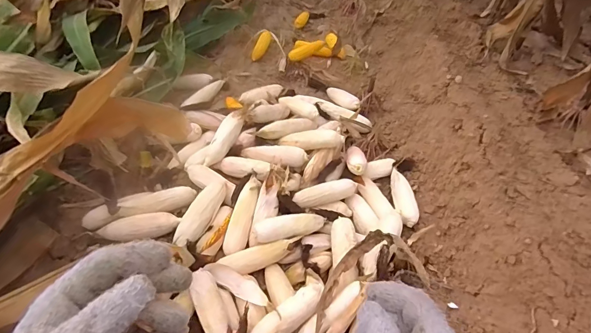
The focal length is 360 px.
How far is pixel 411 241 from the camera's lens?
0.955m

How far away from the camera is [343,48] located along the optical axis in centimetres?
163.9

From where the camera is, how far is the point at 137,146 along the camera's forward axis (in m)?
1.142

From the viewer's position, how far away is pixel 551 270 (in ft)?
2.596

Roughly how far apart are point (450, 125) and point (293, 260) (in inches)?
27.57

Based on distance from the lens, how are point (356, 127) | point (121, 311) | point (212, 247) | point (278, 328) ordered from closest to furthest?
point (121, 311), point (278, 328), point (212, 247), point (356, 127)

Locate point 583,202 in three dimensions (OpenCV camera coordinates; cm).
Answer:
(83.2, 10.3, 104.2)

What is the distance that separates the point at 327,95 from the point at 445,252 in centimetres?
78.7

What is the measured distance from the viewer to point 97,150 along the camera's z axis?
3.308 ft

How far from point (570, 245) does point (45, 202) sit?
1.349 m

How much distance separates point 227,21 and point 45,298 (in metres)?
1.673

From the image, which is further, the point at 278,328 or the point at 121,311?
the point at 278,328

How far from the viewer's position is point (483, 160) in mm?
1053

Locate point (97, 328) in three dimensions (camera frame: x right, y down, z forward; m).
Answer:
(-0.127, 0.103, 0.231)

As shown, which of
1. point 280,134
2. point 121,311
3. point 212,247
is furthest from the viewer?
point 280,134

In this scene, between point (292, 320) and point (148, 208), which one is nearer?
point (292, 320)

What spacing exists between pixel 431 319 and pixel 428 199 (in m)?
0.795

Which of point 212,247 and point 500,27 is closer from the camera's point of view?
point 212,247

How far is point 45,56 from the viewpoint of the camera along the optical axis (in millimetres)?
1174

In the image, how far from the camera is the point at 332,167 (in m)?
1.035

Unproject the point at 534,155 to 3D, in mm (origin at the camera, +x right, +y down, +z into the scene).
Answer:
(784, -35, 1183)

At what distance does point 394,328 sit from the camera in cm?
29.1

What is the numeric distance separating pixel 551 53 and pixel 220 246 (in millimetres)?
1666
